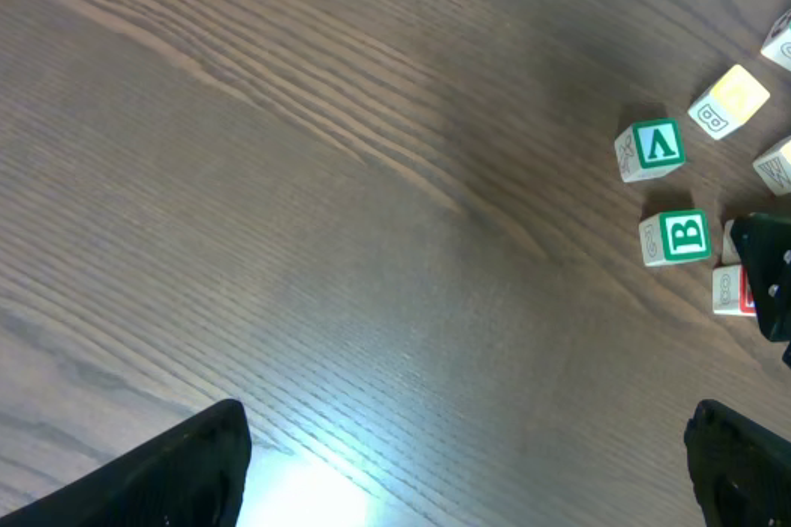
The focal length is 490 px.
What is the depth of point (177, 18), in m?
0.326
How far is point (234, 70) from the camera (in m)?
0.324
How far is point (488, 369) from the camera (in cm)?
31.0
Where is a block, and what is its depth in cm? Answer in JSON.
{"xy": [734, 98], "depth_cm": 31.0}
